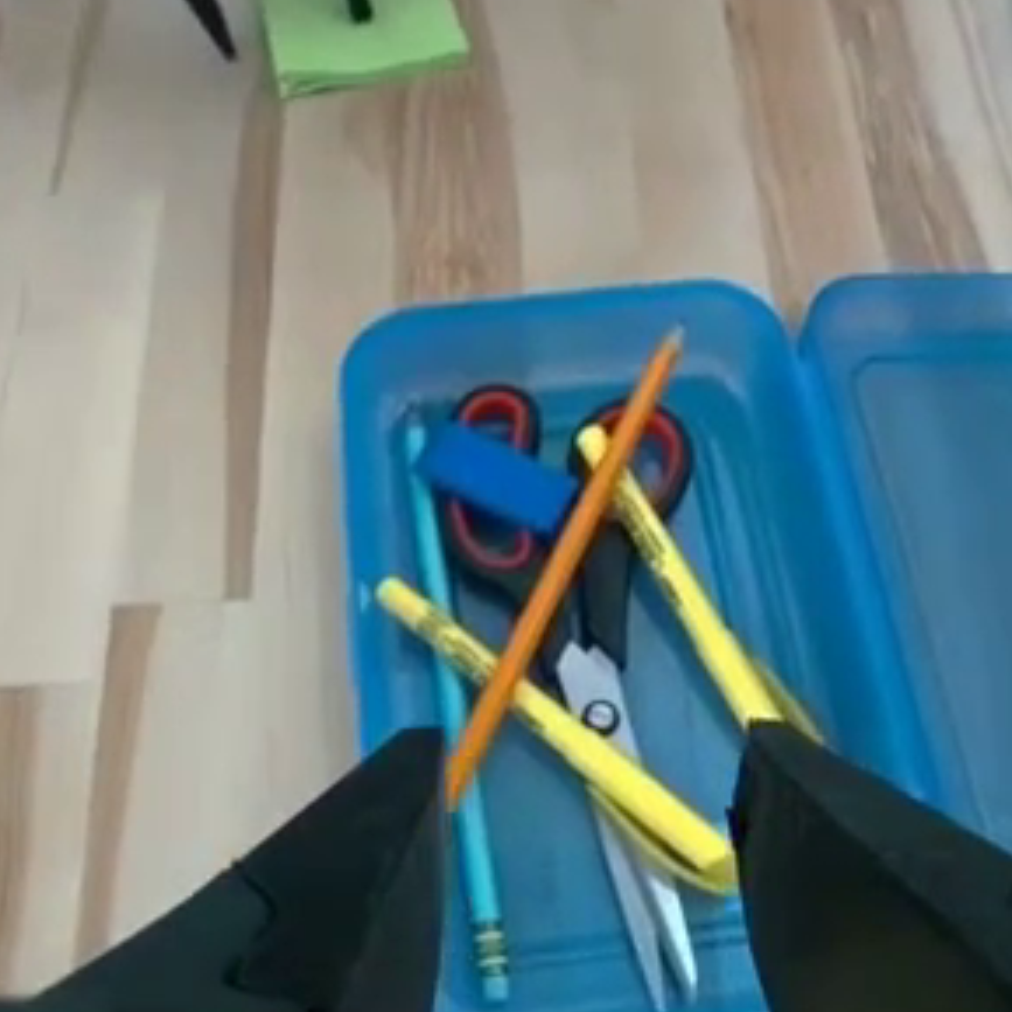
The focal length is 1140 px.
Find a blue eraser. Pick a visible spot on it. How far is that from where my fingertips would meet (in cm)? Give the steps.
Where the fingertips would meet: at (598, 773), depth: about 10.9 cm
Blue eraser: at (477, 467), depth: about 35.4 cm
Forward = object depth - fingertip depth = 35.4 - 10.9 = 24.5 cm
Right of the fingertips: about -1.4 cm
Down from the fingertips: about -5.4 cm
Total distance = sqrt(forward^2 + right^2 + down^2) = sqrt(24.5^2 + (-1.4)^2 + (-5.4)^2) = 25.1 cm
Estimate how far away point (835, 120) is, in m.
0.44
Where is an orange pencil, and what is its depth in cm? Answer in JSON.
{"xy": [593, 502], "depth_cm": 34.4}
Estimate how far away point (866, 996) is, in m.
0.08
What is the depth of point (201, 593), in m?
0.36
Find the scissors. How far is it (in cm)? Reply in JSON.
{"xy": [498, 551], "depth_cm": 34.9}
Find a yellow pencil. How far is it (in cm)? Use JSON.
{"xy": [695, 842], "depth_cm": 30.4}
